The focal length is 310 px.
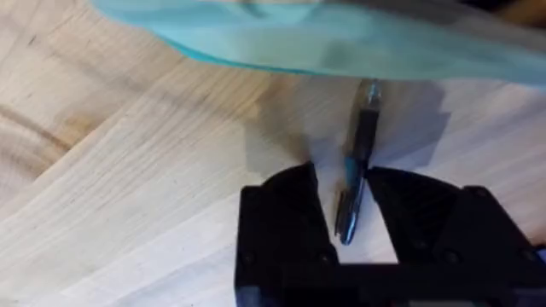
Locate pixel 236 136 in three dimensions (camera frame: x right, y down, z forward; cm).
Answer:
(-2.1, -1.3, 18.9)

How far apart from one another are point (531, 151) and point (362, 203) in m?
0.115

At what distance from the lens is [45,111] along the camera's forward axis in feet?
0.571

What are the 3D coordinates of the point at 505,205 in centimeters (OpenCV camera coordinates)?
(18.1, 3.8, 23.9)

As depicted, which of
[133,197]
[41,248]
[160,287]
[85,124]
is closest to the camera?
[85,124]

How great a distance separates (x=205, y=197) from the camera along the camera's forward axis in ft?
0.722

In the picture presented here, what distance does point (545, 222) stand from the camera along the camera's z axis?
0.828 feet

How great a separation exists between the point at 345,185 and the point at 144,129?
0.138 metres

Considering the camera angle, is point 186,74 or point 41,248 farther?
point 41,248

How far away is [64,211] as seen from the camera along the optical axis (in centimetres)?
22.3

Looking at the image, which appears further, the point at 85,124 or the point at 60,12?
the point at 85,124

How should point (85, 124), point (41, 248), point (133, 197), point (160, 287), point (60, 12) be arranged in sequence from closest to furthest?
point (60, 12) → point (85, 124) → point (133, 197) → point (41, 248) → point (160, 287)

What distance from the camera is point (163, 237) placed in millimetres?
245

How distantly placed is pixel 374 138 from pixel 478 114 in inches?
2.51

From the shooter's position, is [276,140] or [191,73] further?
[276,140]

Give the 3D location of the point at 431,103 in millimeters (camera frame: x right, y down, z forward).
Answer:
(94, -31, 181)

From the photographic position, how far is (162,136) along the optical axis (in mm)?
188

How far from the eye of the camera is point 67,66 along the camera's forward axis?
0.159 meters

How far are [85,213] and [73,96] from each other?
96 mm

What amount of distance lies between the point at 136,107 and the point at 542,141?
0.254 m

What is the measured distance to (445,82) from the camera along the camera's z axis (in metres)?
0.174

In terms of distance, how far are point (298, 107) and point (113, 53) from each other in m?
0.101

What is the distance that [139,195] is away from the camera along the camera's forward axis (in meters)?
0.216
